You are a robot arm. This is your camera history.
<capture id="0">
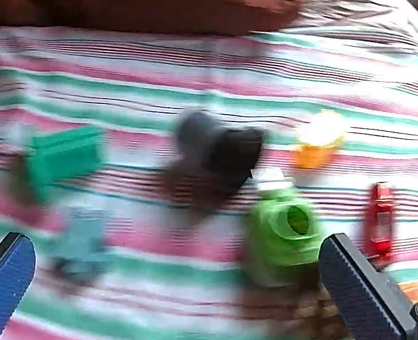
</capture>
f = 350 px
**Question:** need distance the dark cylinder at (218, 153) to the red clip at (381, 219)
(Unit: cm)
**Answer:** Approximately 13.3 centimeters

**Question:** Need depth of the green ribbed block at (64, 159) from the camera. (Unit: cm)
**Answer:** Approximately 24.4 centimeters

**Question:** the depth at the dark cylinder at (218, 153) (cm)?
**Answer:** Approximately 24.0 centimeters

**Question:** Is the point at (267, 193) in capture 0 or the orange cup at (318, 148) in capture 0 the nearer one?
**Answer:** The point at (267, 193) in capture 0

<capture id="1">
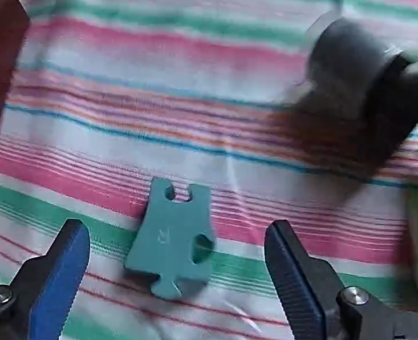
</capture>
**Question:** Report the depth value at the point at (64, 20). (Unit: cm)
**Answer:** Approximately 20.6 centimeters

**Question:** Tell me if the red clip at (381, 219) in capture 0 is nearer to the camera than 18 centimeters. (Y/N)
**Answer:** N

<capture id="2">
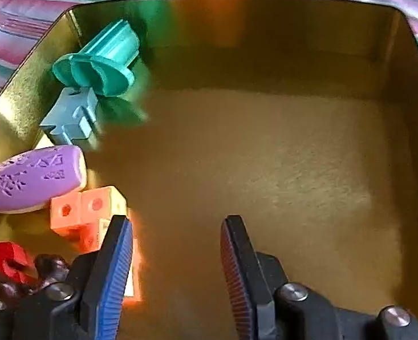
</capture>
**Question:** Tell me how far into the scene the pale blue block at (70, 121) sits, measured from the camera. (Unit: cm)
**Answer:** Approximately 22.5 centimeters

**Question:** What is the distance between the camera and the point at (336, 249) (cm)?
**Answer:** Approximately 18.3 centimeters

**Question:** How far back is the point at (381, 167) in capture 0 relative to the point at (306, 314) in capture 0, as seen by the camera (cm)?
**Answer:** Approximately 9.1 centimeters

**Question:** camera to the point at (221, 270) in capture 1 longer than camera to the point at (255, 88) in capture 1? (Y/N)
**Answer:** N

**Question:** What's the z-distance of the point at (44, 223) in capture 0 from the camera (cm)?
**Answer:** Approximately 22.9 centimeters

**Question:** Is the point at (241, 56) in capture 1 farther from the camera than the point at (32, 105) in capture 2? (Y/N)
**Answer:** N

